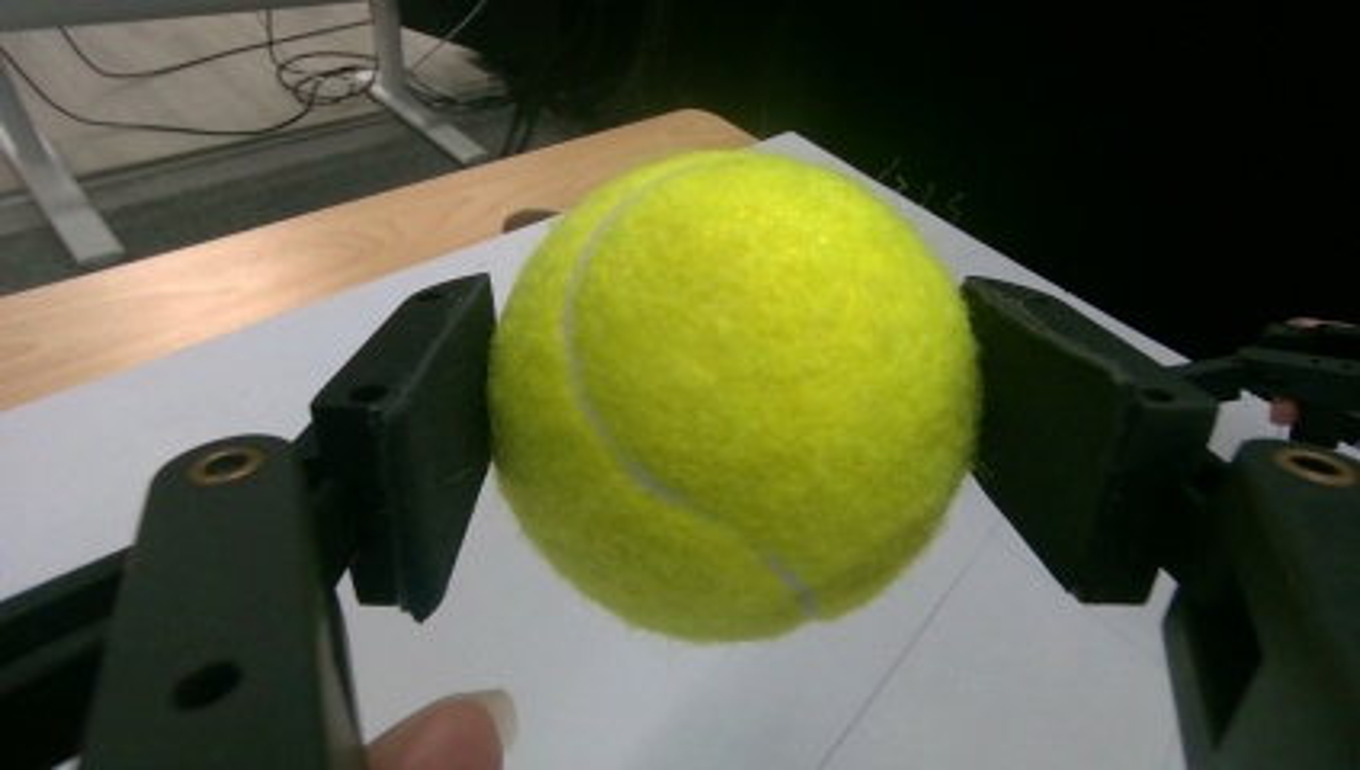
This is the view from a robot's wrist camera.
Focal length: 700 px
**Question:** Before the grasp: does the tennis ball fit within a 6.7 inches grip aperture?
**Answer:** yep

